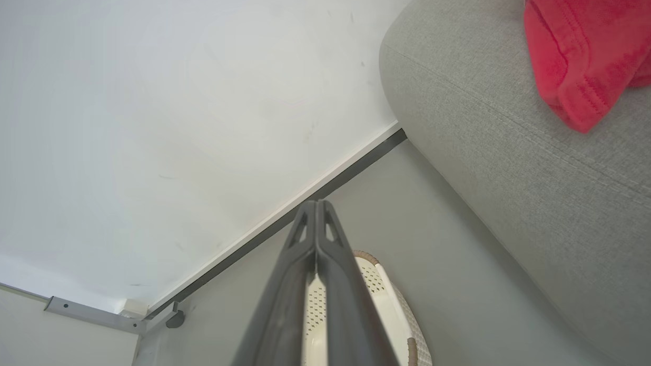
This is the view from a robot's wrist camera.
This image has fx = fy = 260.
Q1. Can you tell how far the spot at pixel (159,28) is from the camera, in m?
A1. That's 0.497 m.

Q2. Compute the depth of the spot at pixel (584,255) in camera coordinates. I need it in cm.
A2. 17.4 cm, roughly.

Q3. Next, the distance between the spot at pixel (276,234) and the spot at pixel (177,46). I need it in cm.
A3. Estimated: 56.2 cm.

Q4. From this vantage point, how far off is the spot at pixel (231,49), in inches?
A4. Roughly 21.3 in from the viewpoint.

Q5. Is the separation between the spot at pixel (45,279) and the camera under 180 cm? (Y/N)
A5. Y.

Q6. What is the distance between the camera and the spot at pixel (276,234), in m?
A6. Roughly 0.843 m from the viewpoint.

